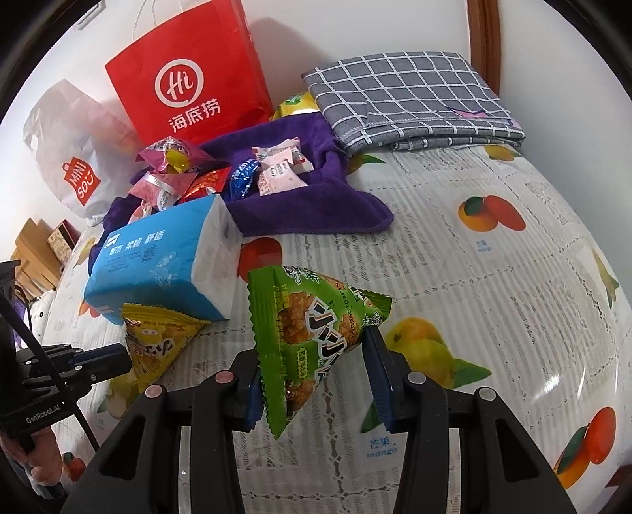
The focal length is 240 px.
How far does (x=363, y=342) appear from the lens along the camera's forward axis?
0.108 metres

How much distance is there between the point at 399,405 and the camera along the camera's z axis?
68 mm

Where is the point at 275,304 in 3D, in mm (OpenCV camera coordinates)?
(-14, 11, 74)

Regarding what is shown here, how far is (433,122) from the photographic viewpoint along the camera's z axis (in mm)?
254

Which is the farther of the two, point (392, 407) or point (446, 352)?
point (446, 352)

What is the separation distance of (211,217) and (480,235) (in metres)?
0.222

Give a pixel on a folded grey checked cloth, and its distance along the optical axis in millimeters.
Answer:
(411, 95), 293 millimeters

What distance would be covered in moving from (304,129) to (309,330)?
0.310 m

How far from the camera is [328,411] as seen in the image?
126mm

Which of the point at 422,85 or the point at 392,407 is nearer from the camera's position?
the point at 392,407

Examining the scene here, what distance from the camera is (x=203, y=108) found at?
0.925ft

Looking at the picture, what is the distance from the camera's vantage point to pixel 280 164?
0.243 m

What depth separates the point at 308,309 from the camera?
0.280 feet

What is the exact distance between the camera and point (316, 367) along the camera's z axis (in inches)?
3.50

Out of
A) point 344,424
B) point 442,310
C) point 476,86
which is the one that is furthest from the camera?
point 476,86

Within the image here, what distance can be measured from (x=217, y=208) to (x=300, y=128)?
0.683 ft

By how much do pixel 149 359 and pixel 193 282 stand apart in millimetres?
73

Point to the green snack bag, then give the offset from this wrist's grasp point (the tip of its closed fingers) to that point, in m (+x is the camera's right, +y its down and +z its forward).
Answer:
(312, 336), offset (-0.004, -0.012, -0.043)

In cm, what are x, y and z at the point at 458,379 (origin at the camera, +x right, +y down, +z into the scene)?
(8.4, 6.8, 12.1)
